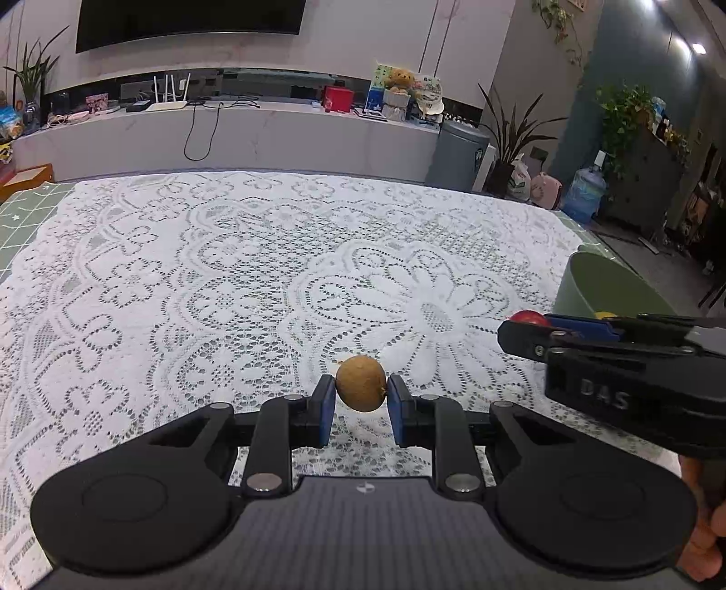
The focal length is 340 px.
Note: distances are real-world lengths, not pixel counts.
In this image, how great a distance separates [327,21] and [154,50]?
3.014 ft

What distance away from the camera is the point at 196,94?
52.99 inches

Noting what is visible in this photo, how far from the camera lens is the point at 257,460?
0.224 ft

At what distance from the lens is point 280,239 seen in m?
0.34

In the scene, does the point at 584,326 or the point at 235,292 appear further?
the point at 235,292

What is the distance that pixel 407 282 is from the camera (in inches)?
12.68

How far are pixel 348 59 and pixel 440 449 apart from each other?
76.05 inches

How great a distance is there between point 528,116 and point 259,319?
7.521 feet

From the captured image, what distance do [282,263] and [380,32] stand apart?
1.78 m

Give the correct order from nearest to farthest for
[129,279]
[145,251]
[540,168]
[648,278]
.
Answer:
1. [129,279]
2. [145,251]
3. [648,278]
4. [540,168]

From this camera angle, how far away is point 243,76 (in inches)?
56.00

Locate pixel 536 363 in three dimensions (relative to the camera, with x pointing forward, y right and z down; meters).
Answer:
(0.272, 0.154, 0.054)

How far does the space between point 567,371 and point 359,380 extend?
0.09 meters

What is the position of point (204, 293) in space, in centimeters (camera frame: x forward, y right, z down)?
(26.0, -13.2, -0.8)

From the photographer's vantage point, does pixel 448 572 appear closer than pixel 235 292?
Yes

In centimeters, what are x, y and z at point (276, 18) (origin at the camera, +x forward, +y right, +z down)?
(115.3, -42.4, -136.5)

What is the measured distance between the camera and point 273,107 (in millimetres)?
1397

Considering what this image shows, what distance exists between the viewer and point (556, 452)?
64 millimetres

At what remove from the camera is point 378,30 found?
1.37 meters

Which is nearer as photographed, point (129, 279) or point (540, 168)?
point (129, 279)

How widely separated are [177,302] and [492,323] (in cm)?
28.1

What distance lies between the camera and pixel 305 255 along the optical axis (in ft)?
1.08

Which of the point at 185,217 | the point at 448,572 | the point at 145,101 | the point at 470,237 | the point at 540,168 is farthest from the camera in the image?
the point at 540,168
